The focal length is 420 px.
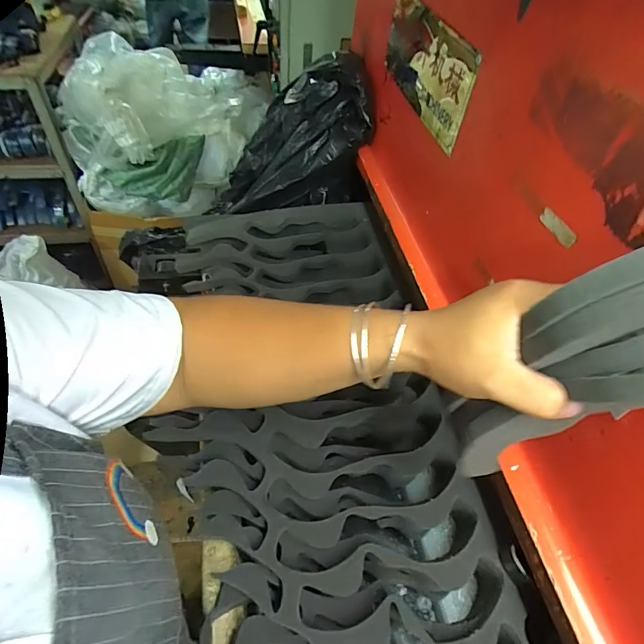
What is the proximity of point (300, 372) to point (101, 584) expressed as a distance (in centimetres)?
16.7

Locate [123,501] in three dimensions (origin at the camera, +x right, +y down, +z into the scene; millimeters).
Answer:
(-127, 115, 265)

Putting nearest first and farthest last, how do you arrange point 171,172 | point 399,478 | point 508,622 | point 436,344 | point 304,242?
point 436,344 → point 508,622 → point 399,478 → point 304,242 → point 171,172

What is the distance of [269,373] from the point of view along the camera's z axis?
1.030 ft

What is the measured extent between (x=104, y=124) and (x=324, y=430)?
1.106m

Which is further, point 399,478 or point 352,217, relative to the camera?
point 352,217

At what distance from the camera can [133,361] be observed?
29.1cm

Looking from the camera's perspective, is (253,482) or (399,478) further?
(399,478)

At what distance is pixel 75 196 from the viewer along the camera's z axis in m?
1.370

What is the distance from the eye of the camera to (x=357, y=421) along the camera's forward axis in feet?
1.619

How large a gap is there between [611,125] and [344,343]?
23.2 cm

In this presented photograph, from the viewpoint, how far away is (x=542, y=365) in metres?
0.240

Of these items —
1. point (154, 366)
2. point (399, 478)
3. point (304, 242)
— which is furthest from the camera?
point (304, 242)

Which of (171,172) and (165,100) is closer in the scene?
(165,100)

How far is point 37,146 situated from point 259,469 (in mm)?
1316

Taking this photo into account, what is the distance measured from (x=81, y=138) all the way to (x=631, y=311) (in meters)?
1.431

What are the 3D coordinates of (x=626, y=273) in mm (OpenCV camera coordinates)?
(142, -22, 193)

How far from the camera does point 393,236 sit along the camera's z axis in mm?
623

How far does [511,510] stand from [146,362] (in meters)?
0.342

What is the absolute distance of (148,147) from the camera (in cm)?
121.0

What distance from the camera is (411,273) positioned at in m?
0.579

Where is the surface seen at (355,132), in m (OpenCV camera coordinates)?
(0.056, -0.323, 0.707)

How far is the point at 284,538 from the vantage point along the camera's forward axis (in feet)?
1.343
